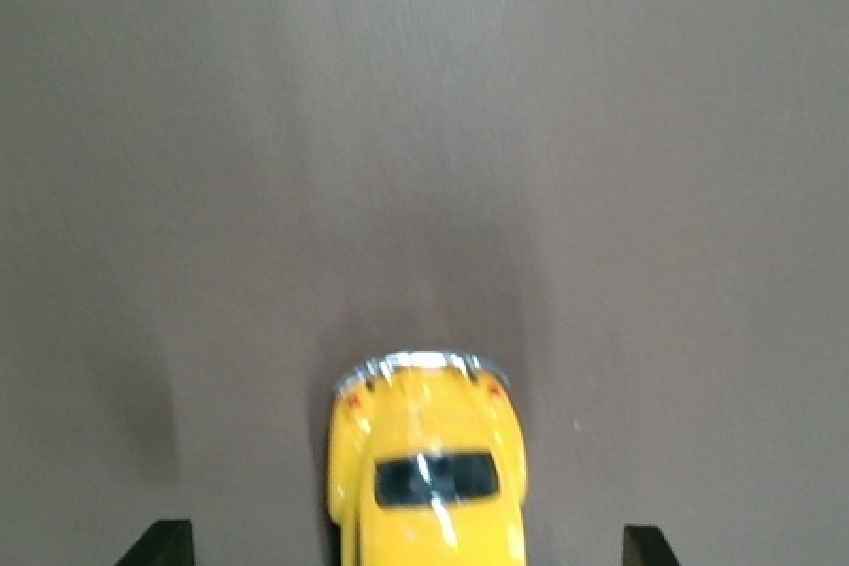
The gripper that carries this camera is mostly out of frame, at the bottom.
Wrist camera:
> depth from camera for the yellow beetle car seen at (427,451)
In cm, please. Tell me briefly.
Estimated at 15.3 centimeters.
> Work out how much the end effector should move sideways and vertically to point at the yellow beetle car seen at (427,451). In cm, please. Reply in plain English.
Needs 0.3 centimeters to the right and 2.4 centimeters up to point at the yellow beetle car seen at (427,451).
